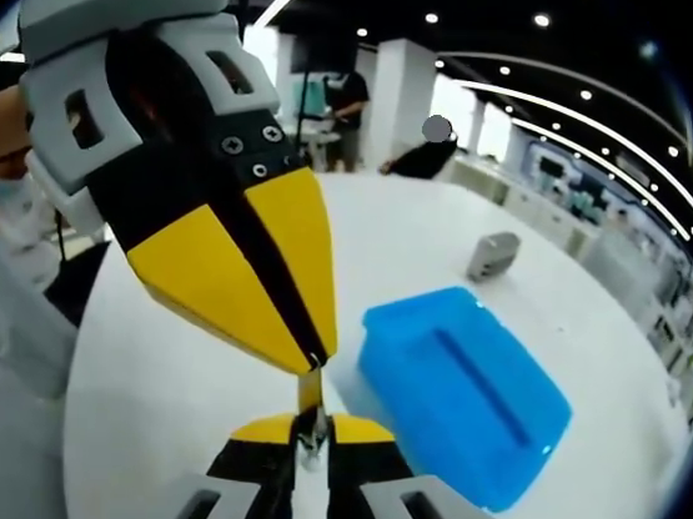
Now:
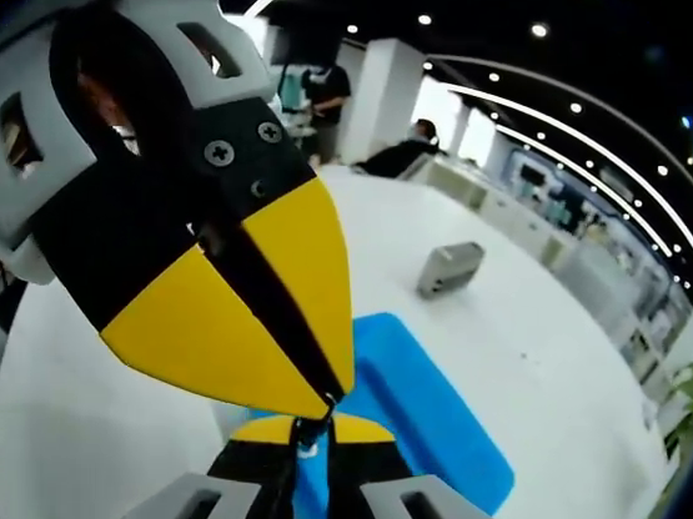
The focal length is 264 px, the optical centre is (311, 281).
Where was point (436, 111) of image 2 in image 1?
[450, 108]
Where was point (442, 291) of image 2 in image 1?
[489, 275]
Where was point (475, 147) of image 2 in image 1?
[493, 143]
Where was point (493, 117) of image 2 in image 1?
[508, 111]
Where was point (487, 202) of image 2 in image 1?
[510, 198]
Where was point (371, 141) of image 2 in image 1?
[392, 143]
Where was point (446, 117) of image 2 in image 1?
[462, 114]
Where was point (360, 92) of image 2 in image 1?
[376, 95]
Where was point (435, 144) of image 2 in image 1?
[453, 141]
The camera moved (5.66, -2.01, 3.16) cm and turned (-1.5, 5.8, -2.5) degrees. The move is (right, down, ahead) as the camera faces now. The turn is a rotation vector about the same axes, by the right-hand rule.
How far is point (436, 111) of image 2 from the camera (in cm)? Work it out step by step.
Same point in image 1: (450, 108)
Lens distortion: too large to triangulate
Depth: about 372.1 cm
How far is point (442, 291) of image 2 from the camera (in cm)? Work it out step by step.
Same point in image 1: (489, 275)
Lens distortion: too large to triangulate
Depth: about 33.1 cm
